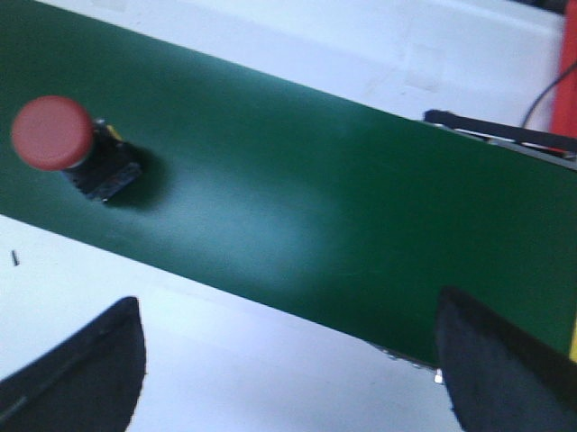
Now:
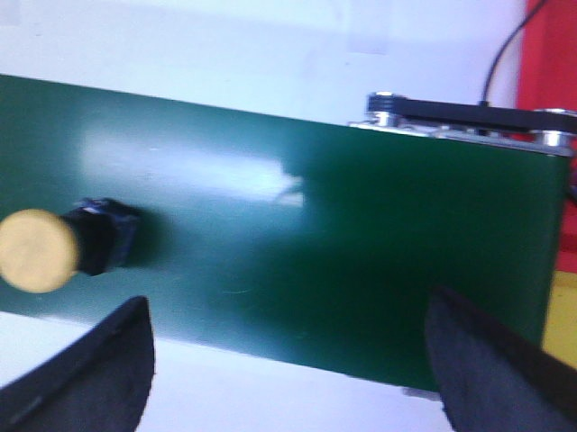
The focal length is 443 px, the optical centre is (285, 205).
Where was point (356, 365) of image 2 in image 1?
[395, 338]
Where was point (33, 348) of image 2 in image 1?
[53, 303]
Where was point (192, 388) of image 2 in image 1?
[207, 369]
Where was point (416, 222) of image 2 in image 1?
[465, 211]
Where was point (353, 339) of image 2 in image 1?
[395, 312]
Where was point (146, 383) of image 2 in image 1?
on the gripper
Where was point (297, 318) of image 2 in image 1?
[344, 283]
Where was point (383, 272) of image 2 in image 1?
[430, 252]
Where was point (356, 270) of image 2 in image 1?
[406, 246]
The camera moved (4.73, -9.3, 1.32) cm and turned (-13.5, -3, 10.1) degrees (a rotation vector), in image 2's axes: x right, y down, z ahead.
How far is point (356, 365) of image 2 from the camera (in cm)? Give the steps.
Match in image 1: (395, 338)
Lens distortion: small
Corrected for the turn = (395, 338) rotated by (13.5, 3, -10.1) degrees = (428, 209)
Parallax in y = 209 - 365 = -156 px
Pixels from centre = 209 - 205 = 4 px
Depth = (focal length × move down - pixels from centre × move ahead) / parallax = (443 × (-9.3) - 4 × 1.32) / (-156) = (-4119.9 - 5.28) / (-156) = -4125.18 / (-156) = 26.4 cm
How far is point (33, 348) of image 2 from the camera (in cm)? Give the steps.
Match in image 1: (53, 303)
Lens distortion: small
Corrected for the turn = (53, 303) rotated by (13.5, 3, -10.1) degrees = (99, 231)
Parallax in y = 231 - 348 = -117 px
Pixels from centre = 231 - 205 = 26 px
Depth = (focal length × move down - pixels from centre × move ahead) / parallax = (443 × (-9.3) - 26 × 1.32) / (-117) = (-4119.9 - 34.32) / (-117) = -4154.22 / (-117) = 35.5 cm
